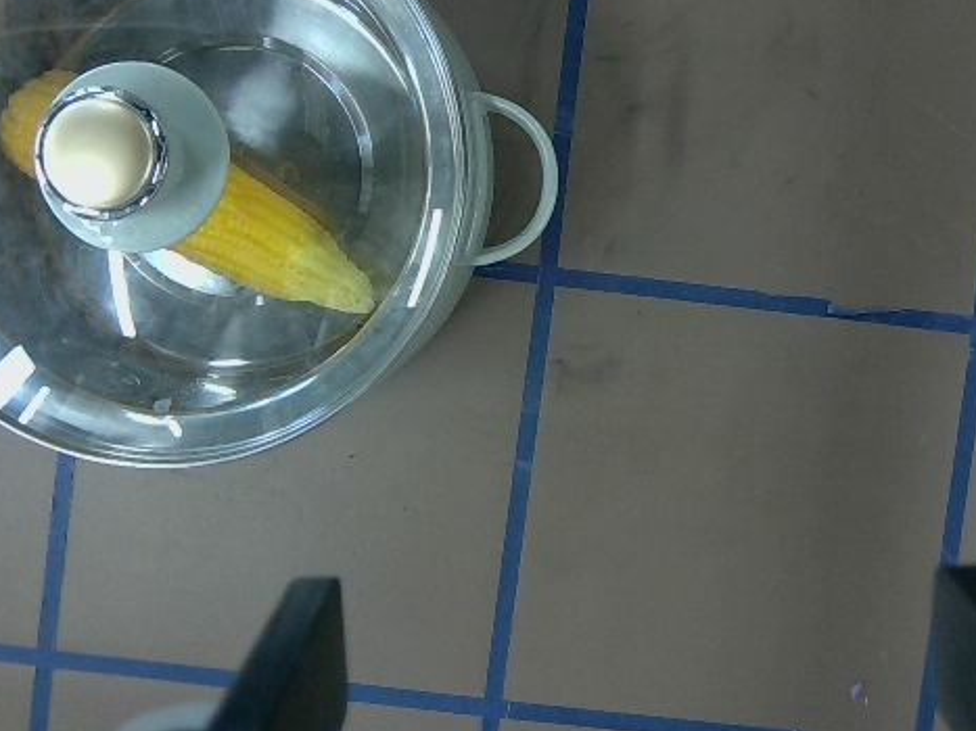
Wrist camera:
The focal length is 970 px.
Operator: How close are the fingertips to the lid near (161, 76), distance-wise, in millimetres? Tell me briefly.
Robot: The straight-line distance between the gripper tips and the lid near (161, 76) is 268 mm.
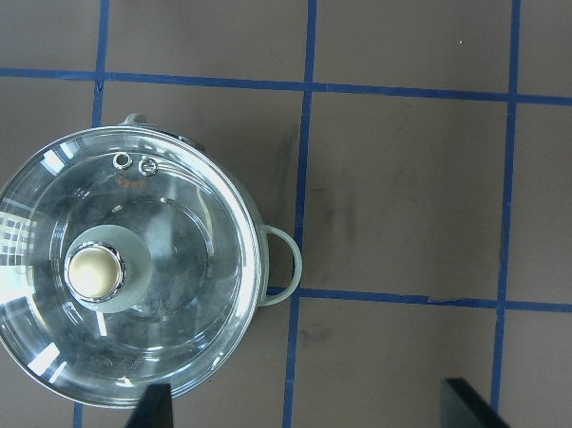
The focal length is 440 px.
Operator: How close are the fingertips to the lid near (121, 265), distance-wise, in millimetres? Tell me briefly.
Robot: The straight-line distance between the gripper tips and the lid near (121, 265) is 203 mm.
